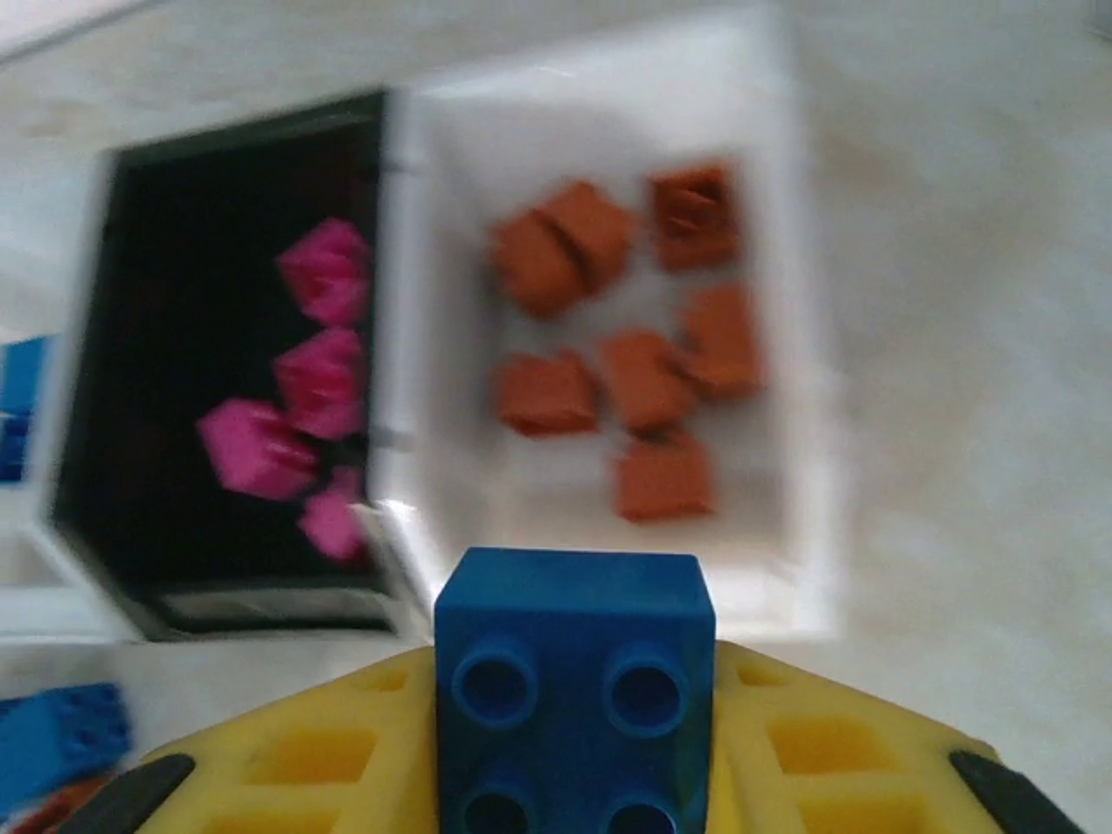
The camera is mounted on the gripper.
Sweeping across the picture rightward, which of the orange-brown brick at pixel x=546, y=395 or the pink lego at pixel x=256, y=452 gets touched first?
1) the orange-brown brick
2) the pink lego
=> 2
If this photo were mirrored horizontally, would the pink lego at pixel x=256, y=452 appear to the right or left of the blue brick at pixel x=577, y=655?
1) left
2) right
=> 2
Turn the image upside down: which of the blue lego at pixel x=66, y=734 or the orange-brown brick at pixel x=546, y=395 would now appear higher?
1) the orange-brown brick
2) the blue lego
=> 2
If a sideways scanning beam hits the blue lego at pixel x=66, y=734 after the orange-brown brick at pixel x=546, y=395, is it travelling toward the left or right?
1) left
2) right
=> 1
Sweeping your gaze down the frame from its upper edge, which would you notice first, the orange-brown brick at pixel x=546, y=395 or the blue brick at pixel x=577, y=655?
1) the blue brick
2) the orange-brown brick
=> 2
